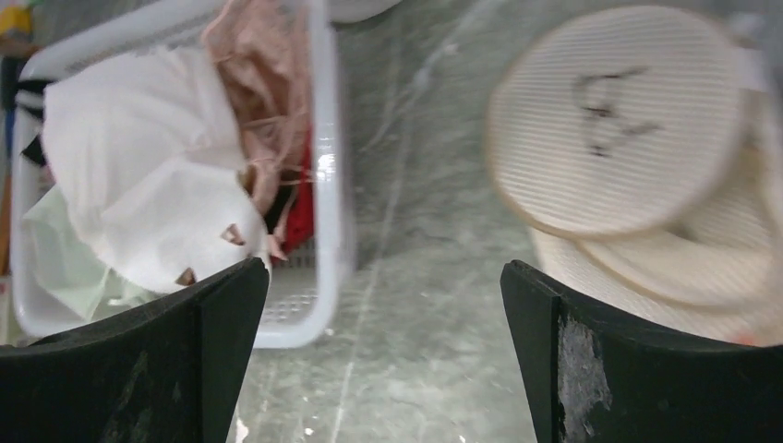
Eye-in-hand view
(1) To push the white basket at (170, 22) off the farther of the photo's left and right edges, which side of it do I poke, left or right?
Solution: Left
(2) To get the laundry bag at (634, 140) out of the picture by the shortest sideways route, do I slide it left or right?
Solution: Right
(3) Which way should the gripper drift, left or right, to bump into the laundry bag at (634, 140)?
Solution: Right
